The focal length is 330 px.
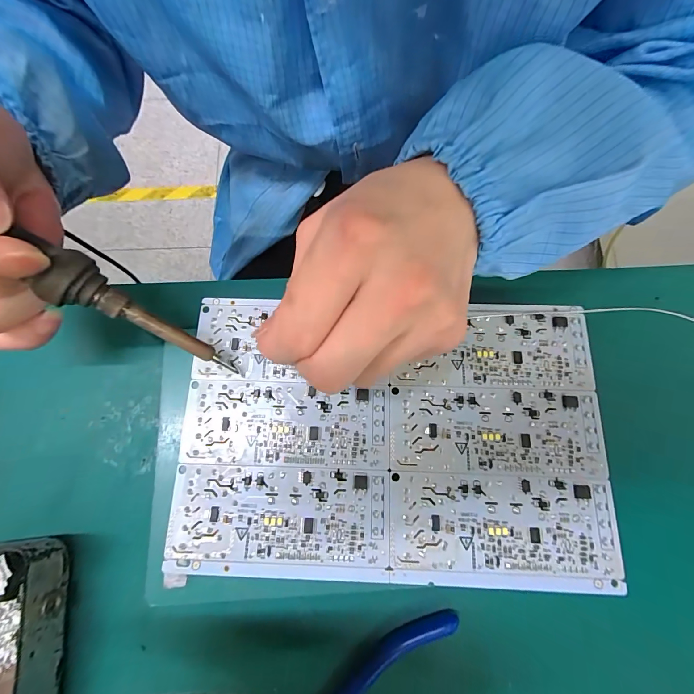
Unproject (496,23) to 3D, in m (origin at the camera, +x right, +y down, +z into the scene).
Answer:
(0.080, -0.172, 0.176)

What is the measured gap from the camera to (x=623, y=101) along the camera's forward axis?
0.144m

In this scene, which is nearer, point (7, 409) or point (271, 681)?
point (271, 681)

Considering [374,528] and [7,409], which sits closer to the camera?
[374,528]

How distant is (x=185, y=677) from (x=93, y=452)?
0.408ft

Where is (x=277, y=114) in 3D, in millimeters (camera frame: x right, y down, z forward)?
(-50, -167, 237)

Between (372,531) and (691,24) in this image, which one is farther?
(691,24)

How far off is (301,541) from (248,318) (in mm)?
116

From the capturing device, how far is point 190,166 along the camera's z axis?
1.079m

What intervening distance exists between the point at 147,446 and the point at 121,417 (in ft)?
0.079

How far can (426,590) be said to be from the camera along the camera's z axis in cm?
16.9

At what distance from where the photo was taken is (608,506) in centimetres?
15.4

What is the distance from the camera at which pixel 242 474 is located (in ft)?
0.535

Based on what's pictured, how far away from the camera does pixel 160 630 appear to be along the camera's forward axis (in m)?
0.167

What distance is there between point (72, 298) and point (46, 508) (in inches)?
5.17

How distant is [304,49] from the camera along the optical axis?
0.210m

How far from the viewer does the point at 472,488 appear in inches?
6.24

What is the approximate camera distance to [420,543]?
6.05 inches

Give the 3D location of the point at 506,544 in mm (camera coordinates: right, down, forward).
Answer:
(74, 91, 152)

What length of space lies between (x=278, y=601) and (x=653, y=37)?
36.6 cm

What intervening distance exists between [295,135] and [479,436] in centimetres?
24.7
